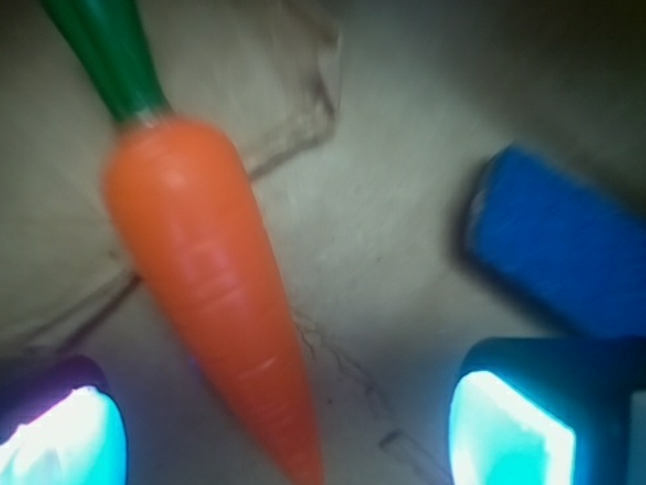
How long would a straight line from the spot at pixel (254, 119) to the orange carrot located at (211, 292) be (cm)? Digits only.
4.6
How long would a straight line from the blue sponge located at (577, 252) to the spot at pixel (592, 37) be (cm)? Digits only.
4.7
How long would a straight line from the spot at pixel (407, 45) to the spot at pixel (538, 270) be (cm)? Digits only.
6.2
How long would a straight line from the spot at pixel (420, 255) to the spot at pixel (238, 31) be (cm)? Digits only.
7.3
